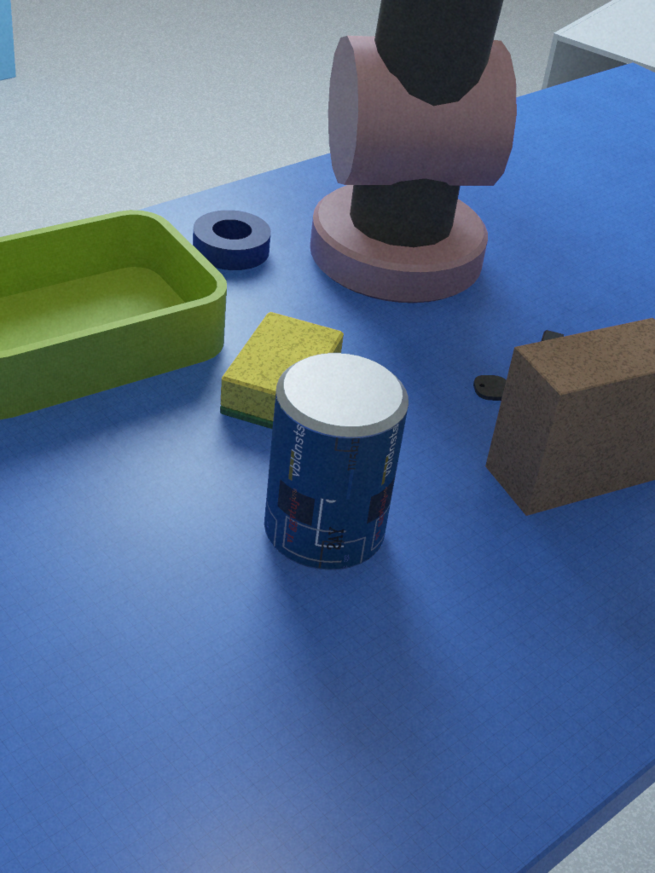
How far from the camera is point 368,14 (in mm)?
3603

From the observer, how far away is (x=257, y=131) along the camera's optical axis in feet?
9.566

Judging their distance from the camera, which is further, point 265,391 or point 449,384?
point 449,384

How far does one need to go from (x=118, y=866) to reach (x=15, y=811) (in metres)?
0.057

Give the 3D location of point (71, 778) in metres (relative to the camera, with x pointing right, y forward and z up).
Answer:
(-0.125, 0.578, -0.166)

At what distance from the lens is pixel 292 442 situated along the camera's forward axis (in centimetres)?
64.9

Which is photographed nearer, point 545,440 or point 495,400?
point 545,440

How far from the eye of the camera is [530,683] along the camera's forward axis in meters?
0.652

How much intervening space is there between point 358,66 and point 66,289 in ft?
0.890

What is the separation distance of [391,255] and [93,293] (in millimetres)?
229

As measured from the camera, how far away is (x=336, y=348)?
829 millimetres

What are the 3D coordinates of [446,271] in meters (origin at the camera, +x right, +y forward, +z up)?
(0.092, 0.920, 0.128)

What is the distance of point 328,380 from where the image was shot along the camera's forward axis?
663mm

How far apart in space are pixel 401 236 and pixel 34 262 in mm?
279

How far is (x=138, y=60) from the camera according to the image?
317.0 cm

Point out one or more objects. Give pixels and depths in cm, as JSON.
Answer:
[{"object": "box", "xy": [576, 417], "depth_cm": 71.4}]

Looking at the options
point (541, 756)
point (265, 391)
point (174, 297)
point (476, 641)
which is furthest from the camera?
point (174, 297)

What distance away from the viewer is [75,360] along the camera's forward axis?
782 mm
